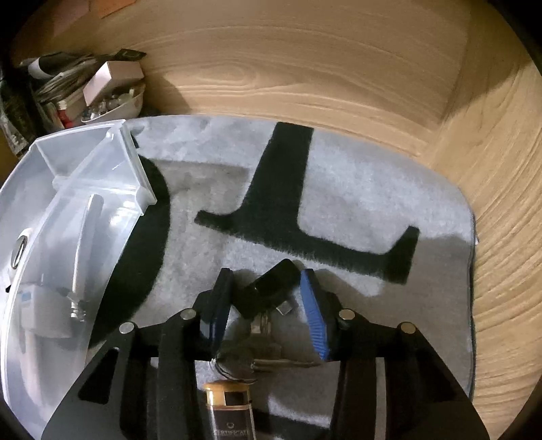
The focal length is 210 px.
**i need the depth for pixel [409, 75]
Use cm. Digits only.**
15.1

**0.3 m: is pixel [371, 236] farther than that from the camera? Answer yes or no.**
No

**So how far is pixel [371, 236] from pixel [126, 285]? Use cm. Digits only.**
17.0

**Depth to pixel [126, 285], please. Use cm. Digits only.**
10.8

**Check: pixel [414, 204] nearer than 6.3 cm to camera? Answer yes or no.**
No

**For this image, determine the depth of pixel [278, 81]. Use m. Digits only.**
0.208

